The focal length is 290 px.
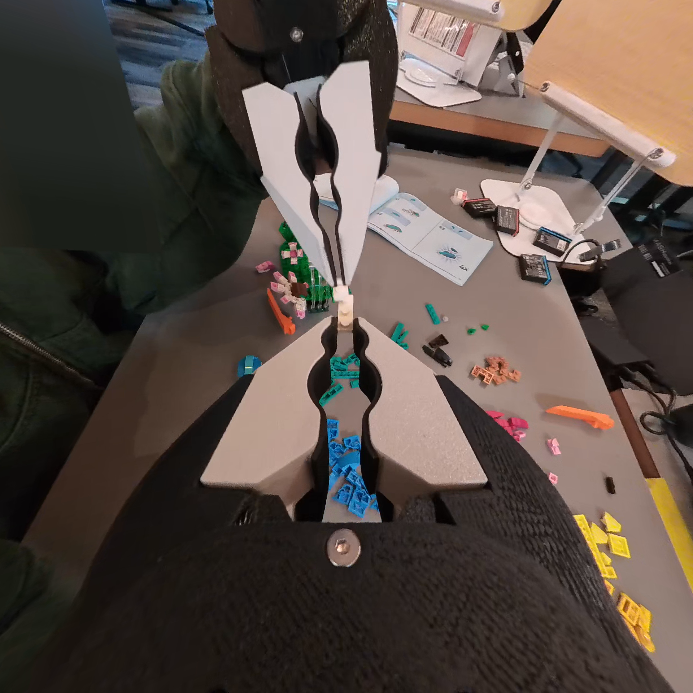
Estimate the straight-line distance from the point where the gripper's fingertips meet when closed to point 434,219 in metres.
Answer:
0.44

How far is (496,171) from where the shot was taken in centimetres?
62.4

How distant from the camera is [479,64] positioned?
60.1 cm

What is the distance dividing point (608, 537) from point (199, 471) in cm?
38.6

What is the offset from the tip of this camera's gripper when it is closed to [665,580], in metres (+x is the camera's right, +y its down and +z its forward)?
(0.295, 0.230, 0.115)

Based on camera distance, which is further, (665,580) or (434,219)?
(434,219)

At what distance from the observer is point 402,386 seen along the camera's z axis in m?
0.09

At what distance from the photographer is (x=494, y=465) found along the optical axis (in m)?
0.07

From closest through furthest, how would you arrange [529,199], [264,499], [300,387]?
[264,499]
[300,387]
[529,199]

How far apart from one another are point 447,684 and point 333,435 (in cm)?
26.3

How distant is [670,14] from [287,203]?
0.55 meters

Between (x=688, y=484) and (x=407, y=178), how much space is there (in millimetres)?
598

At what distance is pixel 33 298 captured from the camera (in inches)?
8.59

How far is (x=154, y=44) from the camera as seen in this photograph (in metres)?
2.47

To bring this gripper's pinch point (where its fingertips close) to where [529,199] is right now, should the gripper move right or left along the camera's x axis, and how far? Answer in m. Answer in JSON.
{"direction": "right", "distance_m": 0.359}

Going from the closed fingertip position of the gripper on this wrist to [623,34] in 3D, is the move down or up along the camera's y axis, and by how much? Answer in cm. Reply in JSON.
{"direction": "up", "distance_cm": 38.6}

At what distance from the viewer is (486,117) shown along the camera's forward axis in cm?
57.4

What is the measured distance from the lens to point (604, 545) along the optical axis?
278mm

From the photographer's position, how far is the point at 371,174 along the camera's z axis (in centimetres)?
14.3

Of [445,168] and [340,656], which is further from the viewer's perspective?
[445,168]

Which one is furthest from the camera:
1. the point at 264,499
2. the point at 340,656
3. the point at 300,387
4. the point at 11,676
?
the point at 11,676

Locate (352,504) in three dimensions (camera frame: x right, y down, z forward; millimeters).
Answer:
(5, 145, 267)

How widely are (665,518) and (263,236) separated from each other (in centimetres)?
58.4

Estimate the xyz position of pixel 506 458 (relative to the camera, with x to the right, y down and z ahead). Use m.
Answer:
(0.038, 0.027, 0.069)

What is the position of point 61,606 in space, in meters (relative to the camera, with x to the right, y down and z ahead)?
(-0.202, 0.184, 0.206)

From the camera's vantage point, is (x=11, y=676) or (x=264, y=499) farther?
(x=11, y=676)

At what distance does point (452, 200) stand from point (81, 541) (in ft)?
2.20
